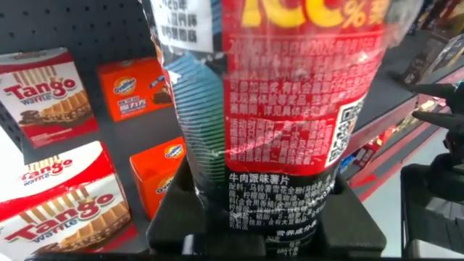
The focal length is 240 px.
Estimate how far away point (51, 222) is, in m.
0.206
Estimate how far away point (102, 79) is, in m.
0.386
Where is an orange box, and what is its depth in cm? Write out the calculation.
Location: (134, 87)
Edges: (127, 61), (142, 113)
Size in the image = √((142 − 127)² + (113 − 61)²) = 54 px
Physical size ≈ 10.0 cm
Depth = focal length × physical size ÷ size in the image = 240 × 10.0 ÷ 54 = 44.4 cm
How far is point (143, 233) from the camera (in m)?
0.316
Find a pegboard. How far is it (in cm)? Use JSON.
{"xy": [98, 27], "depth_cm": 37.1}
